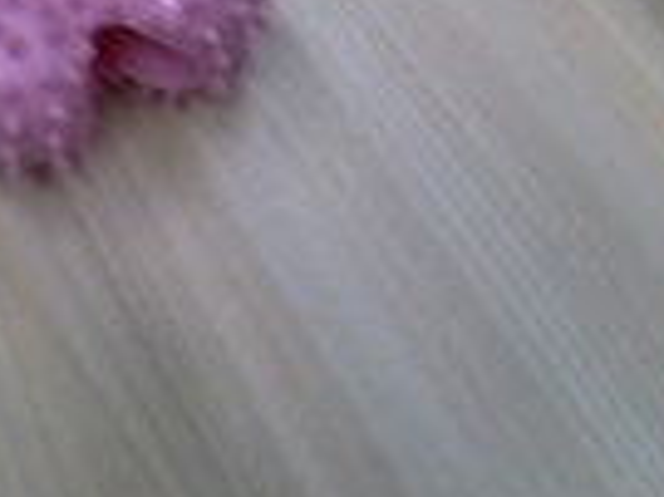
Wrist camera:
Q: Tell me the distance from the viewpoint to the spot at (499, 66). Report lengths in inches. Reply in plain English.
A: Relative to the camera, the spot at (499, 66) sits at a depth of 7.8 in.
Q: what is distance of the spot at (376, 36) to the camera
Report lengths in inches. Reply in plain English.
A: The depth at the spot at (376, 36) is 7.8 in.
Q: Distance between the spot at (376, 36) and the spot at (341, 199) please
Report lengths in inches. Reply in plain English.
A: The real-world distance between the spot at (376, 36) and the spot at (341, 199) is approximately 1.3 in.
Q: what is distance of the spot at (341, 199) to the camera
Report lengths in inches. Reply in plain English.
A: The distance between the camera and the spot at (341, 199) comes out to 7.3 in.
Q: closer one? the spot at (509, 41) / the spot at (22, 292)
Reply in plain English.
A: Of the spot at (509, 41) and the spot at (22, 292), the one in front from the camera's view is the spot at (22, 292).
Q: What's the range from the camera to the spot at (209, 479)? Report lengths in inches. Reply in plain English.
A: The depth at the spot at (209, 479) is 6.6 in.
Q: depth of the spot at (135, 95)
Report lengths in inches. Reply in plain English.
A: The spot at (135, 95) sits 7.3 in from the camera.
